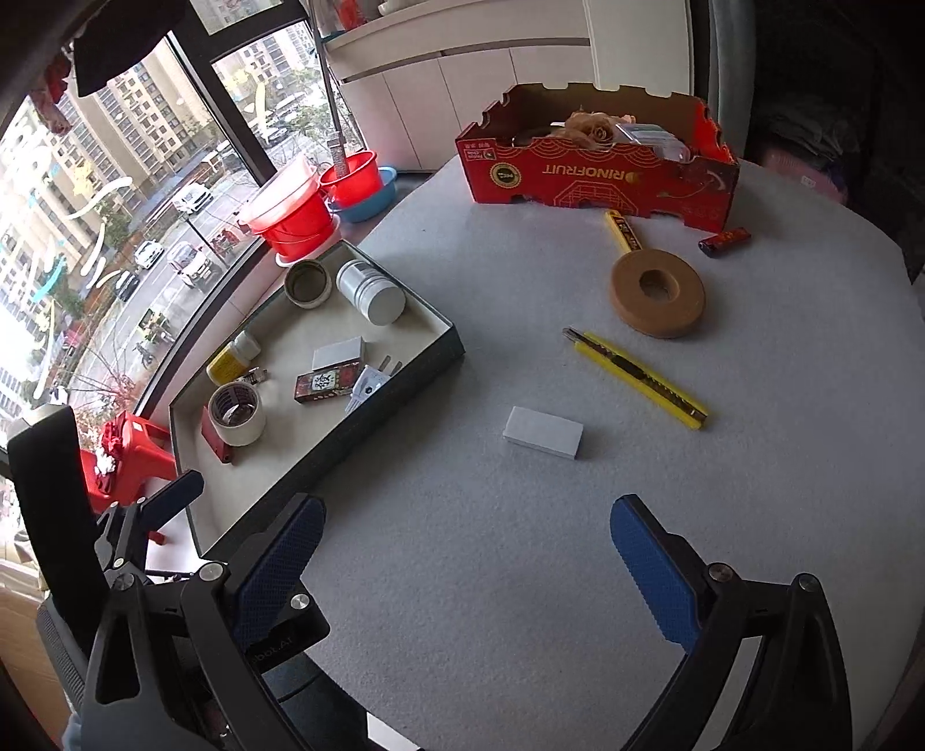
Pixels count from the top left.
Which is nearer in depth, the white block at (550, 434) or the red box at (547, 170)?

the white block

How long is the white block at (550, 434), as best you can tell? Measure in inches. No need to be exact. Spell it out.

two inches

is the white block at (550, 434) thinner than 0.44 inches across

no

